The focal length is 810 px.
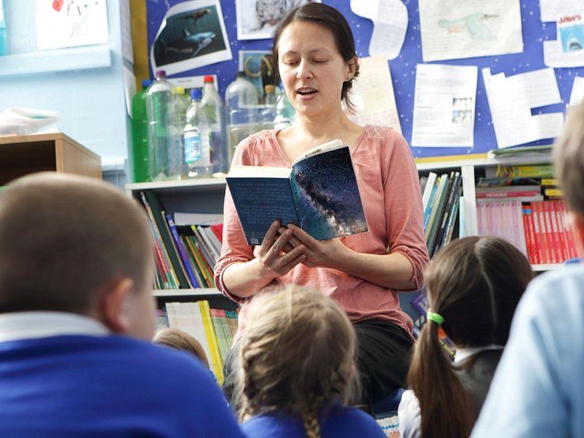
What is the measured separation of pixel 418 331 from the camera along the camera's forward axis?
2597 mm

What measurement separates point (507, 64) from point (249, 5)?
909 millimetres

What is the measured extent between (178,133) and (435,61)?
0.90m

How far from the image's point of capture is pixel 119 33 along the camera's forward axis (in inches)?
109

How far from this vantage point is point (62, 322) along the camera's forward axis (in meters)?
0.78

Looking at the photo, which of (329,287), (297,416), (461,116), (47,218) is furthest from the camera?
(461,116)

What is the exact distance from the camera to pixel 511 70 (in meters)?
2.68

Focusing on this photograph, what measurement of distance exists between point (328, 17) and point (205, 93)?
0.95 meters

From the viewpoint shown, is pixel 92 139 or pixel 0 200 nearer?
pixel 0 200

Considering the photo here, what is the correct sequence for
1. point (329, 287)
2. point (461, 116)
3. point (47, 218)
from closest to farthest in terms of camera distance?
point (47, 218) → point (329, 287) → point (461, 116)

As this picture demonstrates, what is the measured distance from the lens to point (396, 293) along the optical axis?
1810 millimetres

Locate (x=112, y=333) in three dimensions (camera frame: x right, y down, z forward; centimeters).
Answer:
(-18, 11, 82)

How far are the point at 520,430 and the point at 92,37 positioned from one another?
2.45m

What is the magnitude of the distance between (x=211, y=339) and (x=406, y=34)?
1201 millimetres

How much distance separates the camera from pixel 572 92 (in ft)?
8.61

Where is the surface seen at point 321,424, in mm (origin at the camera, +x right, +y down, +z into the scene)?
(40, 281, 1110)

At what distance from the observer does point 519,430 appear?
2.09ft

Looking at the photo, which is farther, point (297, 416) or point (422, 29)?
point (422, 29)

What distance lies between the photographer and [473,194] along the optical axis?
248 centimetres

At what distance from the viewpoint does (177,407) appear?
0.79 m

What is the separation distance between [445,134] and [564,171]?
204cm

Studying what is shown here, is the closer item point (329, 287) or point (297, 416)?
point (297, 416)

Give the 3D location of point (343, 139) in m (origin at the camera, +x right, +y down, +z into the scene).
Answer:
(0.12, -0.19, 1.91)
